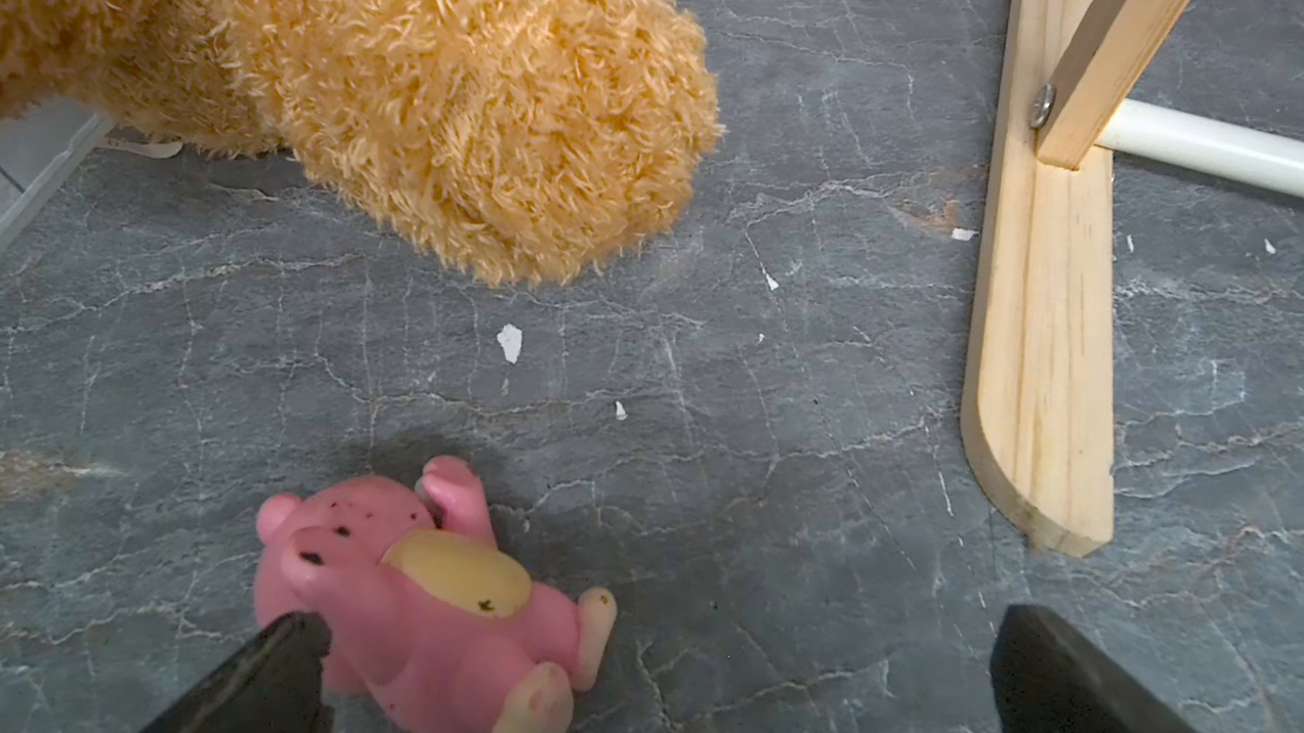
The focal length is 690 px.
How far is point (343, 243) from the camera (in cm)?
19.6
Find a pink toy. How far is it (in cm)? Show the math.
Location: (470, 650)
Opposite edges: (310, 497), (566, 729)
Span in the image = √((566 - 310)² + (729 - 497)²) = 345 px
True span ≈ 5.8 cm
Depth = focal length · true span / span in the image = 690 · 5.8 / 345 = 11.6 cm
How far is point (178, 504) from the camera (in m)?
0.156
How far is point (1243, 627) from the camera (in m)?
0.142
